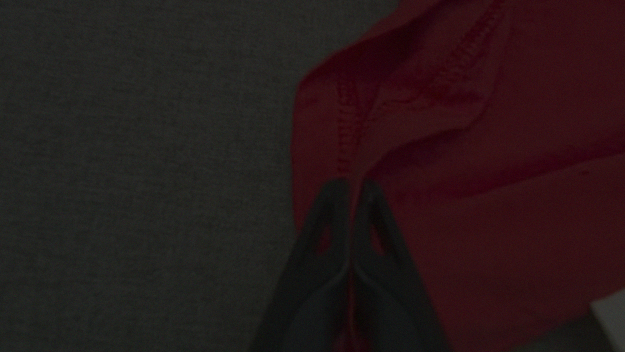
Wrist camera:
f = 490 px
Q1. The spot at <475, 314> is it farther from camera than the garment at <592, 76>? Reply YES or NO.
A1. NO

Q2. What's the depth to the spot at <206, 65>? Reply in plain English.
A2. Somewhere near 5.4 in.

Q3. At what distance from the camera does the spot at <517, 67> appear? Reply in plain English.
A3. 6.0 in or so.

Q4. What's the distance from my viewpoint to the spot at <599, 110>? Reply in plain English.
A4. Roughly 5.7 in from the viewpoint.

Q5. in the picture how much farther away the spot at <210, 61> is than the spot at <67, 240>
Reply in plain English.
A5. About 1.1 in.

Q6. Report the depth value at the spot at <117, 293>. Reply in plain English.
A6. Somewhere near 4.2 in.

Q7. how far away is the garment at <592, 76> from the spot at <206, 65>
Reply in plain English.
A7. The distance is about 4.9 in.

